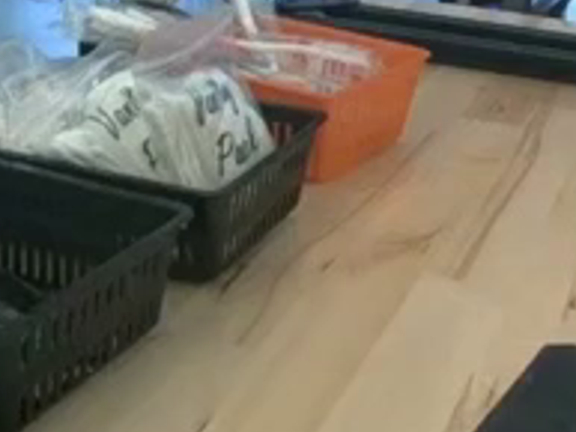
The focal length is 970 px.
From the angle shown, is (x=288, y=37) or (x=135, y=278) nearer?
(x=135, y=278)

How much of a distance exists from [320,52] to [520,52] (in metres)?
0.24

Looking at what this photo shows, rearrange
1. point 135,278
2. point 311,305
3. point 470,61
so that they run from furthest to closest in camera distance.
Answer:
point 470,61 → point 311,305 → point 135,278

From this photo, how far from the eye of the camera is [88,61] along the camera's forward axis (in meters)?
0.53

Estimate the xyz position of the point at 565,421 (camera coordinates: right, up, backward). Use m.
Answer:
(0.023, -0.018, -0.079)

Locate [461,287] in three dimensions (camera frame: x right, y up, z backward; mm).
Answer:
(83, -34, -455)

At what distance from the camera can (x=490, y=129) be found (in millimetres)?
640

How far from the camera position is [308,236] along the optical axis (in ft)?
1.65

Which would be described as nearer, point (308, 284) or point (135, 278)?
point (135, 278)

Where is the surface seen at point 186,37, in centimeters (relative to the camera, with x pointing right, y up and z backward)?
(-5.4, 10.1, -57.1)

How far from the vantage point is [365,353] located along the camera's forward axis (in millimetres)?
409

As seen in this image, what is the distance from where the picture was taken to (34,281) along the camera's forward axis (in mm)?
454

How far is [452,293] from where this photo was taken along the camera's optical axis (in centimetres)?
44.9

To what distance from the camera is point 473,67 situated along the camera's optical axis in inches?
29.90

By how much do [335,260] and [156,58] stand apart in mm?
156

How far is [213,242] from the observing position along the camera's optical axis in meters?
0.45

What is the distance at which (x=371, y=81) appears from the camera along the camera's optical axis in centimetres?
55.1

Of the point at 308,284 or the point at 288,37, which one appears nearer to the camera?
the point at 308,284

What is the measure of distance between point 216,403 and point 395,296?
10.6 cm

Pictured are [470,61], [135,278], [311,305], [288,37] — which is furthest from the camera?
[470,61]

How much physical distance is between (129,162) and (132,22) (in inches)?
5.93

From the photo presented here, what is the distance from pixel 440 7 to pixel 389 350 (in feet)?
1.75

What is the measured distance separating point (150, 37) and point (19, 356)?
0.852 ft
